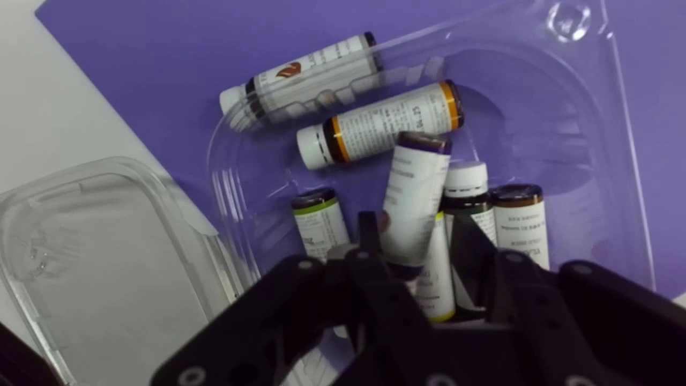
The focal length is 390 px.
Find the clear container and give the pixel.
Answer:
[617, 161]

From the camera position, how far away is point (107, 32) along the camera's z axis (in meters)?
0.203

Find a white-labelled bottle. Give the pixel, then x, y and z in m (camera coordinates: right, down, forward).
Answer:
(414, 195), at (0.027, 0.000, 0.155)

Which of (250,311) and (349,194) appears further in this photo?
(349,194)

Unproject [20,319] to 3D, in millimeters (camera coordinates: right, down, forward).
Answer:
(-202, 78, 245)

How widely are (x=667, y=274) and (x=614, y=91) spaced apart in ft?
0.338

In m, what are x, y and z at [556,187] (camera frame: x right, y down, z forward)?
(0.109, -0.004, 0.203)

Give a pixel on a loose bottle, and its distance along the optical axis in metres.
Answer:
[308,69], 0.178 metres

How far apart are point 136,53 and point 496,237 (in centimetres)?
20.6

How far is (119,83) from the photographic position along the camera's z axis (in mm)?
208

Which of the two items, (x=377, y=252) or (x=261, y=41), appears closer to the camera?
(x=377, y=252)

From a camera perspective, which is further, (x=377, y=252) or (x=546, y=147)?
(x=546, y=147)

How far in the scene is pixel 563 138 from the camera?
198 millimetres

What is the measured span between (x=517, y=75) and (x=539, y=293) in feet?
0.424

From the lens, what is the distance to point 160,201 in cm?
22.1

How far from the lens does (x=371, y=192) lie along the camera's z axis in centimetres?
20.8

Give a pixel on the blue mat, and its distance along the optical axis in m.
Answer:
(161,59), 0.203 m

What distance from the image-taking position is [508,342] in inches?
3.61

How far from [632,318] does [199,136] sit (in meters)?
0.198

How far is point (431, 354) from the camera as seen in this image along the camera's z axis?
0.250 feet

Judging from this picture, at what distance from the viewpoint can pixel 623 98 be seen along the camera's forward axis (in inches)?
7.56
